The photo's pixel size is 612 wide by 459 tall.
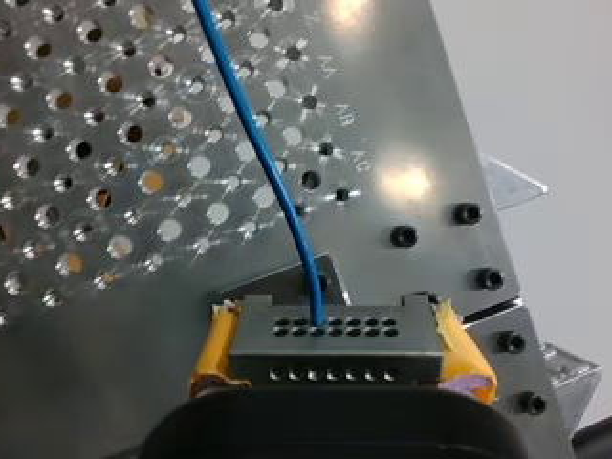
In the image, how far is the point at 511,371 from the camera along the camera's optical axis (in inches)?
9.83

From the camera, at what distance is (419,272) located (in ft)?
0.800

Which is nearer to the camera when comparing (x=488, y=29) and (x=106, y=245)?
(x=106, y=245)

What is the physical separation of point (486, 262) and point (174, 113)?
0.470 feet

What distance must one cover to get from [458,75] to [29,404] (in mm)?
228

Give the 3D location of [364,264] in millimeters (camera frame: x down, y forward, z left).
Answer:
(15, 241, -25)

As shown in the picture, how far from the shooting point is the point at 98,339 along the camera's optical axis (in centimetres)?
22.8

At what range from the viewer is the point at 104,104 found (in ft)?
0.737

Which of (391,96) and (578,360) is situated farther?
(578,360)

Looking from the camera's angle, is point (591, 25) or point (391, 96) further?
point (591, 25)

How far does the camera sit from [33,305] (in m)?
0.225

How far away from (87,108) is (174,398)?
0.390 feet

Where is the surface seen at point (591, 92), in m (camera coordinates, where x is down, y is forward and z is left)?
(-0.065, 0.274, -0.136)

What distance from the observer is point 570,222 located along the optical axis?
0.910 feet

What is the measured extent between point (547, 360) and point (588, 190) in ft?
0.285

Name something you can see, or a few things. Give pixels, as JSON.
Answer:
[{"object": "connector", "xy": [337, 339]}, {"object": "blue cable", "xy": [249, 123]}]

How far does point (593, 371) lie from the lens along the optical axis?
273 millimetres

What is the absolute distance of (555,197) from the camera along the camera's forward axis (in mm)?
275
